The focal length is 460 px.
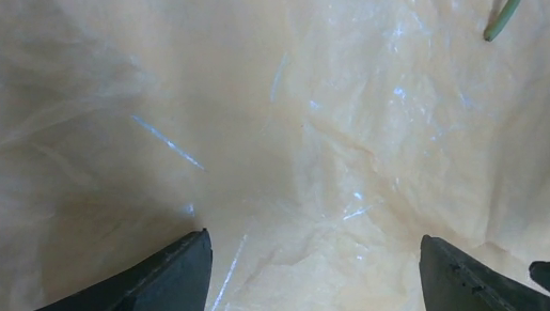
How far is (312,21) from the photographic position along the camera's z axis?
0.497 ft

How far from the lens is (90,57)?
129 millimetres

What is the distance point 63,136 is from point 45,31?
0.089ft

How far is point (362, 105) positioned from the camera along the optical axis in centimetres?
17.6

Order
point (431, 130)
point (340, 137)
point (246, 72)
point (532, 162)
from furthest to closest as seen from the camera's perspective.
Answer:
point (532, 162)
point (431, 130)
point (340, 137)
point (246, 72)

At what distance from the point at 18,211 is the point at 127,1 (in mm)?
64

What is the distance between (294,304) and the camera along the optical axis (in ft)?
0.63

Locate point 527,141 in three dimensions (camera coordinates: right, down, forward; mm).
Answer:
(140, -8, 244)

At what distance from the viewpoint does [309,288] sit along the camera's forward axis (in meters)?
0.19

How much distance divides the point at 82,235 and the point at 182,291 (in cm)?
4.0

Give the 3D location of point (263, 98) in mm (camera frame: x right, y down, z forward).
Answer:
(-3, -18, 155)

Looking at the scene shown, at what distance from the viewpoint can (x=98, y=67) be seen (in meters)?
0.13

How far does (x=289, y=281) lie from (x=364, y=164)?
0.06 meters

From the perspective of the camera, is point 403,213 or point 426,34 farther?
point 403,213

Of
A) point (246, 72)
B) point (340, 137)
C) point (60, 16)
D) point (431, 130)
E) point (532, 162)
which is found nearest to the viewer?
point (60, 16)

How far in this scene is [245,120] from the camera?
155 millimetres

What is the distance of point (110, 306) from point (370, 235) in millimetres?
138

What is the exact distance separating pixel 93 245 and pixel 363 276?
0.12 m

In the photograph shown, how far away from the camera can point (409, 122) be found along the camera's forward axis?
0.19 meters

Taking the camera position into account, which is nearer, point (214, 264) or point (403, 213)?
point (214, 264)

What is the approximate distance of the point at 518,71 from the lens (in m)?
0.22

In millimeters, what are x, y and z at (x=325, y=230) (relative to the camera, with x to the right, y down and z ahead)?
(21, 31, 190)

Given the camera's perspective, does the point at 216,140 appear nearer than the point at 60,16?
No
